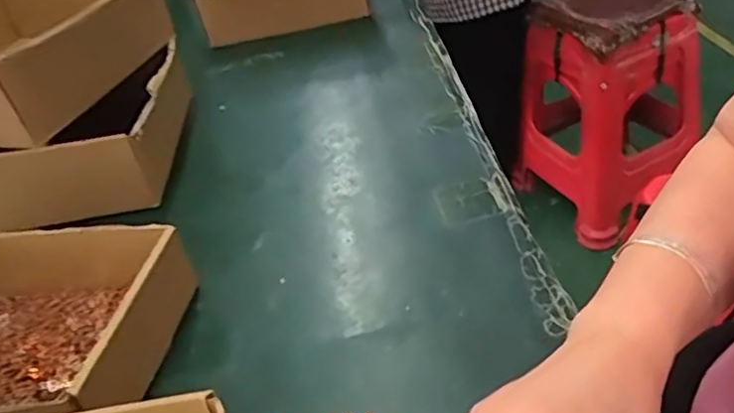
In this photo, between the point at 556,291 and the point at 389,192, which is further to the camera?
the point at 389,192

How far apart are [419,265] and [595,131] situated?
99.5 centimetres

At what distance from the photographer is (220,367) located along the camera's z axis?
389 millimetres

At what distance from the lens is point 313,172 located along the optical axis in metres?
0.545

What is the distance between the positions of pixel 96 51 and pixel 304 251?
24.2cm

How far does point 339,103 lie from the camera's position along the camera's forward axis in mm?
629

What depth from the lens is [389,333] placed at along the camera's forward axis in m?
0.385

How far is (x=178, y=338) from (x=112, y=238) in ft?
0.265

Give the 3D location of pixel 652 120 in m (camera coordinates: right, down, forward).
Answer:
(0.629, -0.190, 1.267)

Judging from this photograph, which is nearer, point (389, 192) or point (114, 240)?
point (114, 240)

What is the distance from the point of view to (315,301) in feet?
1.389

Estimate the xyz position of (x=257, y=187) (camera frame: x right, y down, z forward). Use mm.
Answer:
(-88, -16, 539)

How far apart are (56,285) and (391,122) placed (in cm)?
29.7

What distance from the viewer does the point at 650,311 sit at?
269 mm

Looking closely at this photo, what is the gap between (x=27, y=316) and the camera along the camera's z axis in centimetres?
45.3

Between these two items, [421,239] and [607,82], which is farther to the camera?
[607,82]

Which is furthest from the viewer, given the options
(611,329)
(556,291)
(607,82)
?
(607,82)

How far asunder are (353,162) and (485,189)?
0.125 m

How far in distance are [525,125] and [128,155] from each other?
3.541ft

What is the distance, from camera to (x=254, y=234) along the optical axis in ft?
1.608

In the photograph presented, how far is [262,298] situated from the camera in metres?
0.433

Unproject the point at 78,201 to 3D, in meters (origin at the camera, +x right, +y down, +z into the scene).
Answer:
(-0.221, -0.005, 0.530)

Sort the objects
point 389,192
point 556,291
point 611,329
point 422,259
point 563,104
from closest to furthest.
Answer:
point 611,329 < point 556,291 < point 422,259 < point 389,192 < point 563,104
